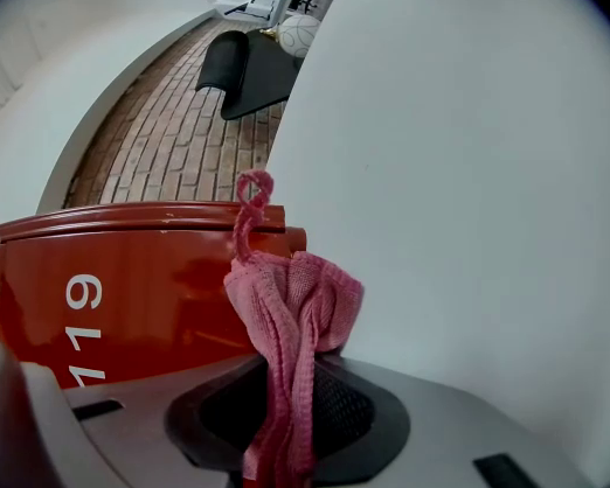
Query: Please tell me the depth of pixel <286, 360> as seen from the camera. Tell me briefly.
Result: Close to 0.083 m.
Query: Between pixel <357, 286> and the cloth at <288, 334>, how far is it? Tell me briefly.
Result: Close to 0.049 m.
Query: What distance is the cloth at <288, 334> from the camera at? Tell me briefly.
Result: 0.088 m or so.
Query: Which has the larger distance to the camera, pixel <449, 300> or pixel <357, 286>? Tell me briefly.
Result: Pixel <357, 286> is further away.
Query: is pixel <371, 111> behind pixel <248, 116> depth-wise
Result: no
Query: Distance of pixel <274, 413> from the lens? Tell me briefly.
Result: 0.072 m, roughly.
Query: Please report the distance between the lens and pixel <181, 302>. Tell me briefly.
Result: I'd say 0.091 m.
